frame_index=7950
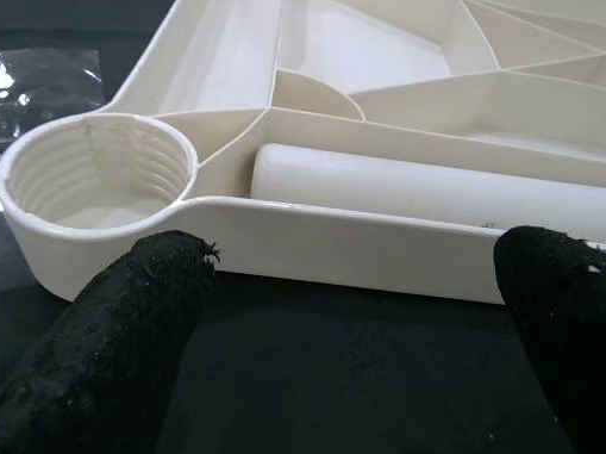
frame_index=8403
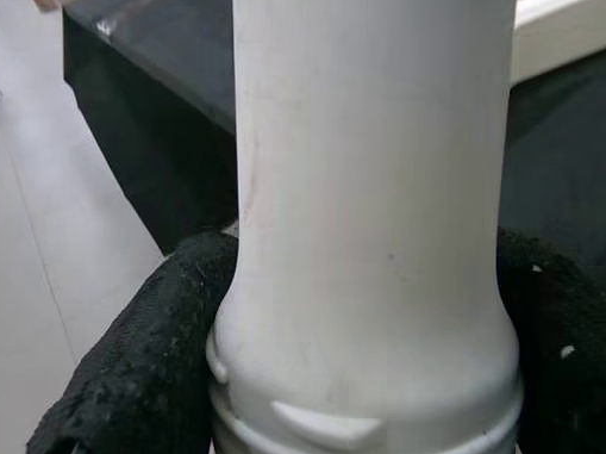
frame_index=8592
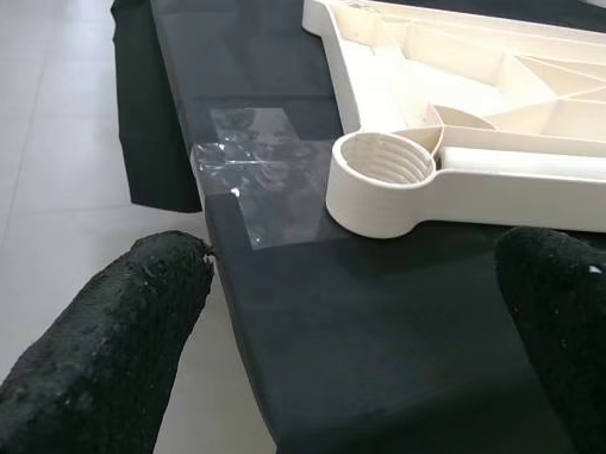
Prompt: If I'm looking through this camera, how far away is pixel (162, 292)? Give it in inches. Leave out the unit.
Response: 3.2

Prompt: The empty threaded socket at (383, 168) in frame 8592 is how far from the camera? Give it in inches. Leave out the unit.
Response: 10.5

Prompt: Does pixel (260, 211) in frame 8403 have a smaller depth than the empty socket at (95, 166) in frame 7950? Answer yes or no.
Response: Yes.

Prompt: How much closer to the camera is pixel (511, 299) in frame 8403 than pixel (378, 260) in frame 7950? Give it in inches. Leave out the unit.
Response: 3.1

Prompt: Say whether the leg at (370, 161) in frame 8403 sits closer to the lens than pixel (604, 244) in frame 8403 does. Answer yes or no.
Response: Yes.

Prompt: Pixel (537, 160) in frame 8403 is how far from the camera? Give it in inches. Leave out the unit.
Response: 8.6

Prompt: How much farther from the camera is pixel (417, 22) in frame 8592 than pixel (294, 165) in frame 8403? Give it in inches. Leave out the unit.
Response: 16.4

